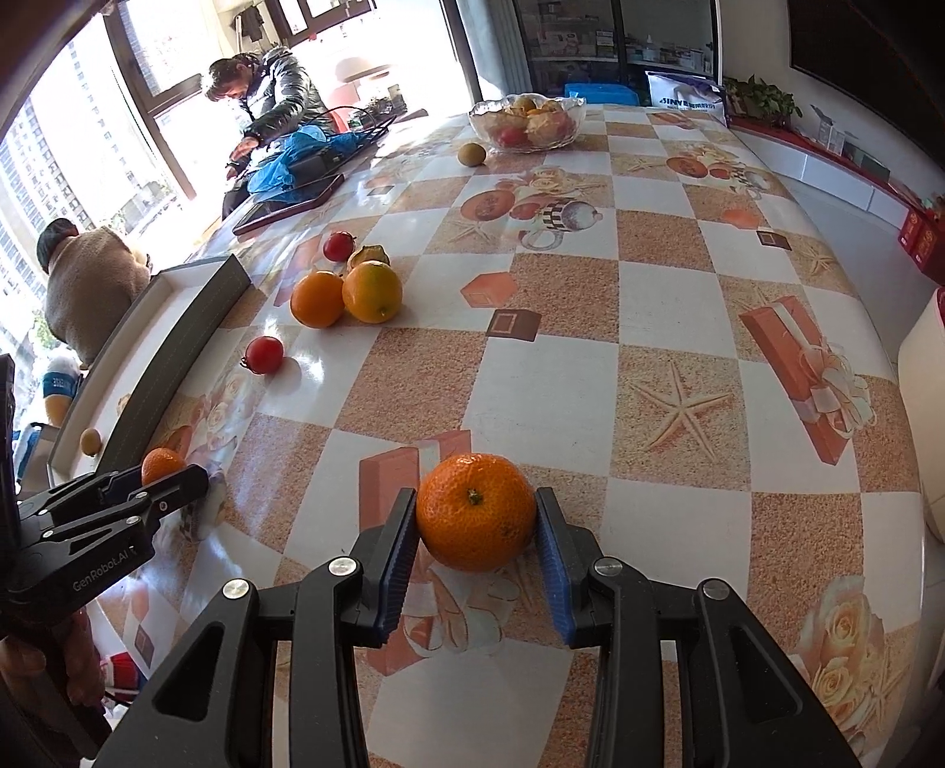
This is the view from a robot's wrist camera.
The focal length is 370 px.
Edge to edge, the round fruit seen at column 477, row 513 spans 3.6 cm.
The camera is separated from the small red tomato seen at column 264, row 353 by 19.1 cm.
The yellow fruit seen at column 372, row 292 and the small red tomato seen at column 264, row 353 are 7.7 cm apart.
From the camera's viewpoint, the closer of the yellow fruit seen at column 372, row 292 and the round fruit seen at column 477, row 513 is the round fruit.
